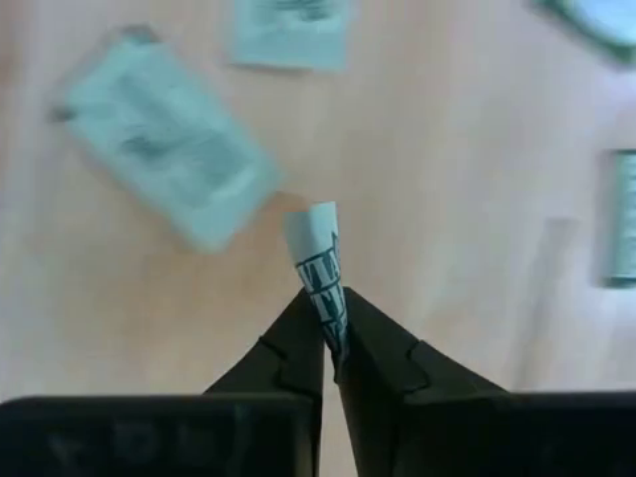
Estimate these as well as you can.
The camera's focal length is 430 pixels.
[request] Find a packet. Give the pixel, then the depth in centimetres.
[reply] (330,308), 9 centimetres
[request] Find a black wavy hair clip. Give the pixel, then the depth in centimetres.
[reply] No black wavy hair clip visible.
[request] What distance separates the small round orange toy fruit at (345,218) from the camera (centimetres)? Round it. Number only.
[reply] Not in the image.
